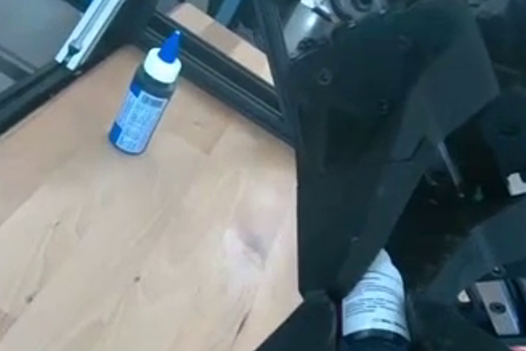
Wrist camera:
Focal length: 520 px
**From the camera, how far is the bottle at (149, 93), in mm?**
425mm.

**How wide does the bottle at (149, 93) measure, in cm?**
3.1cm.

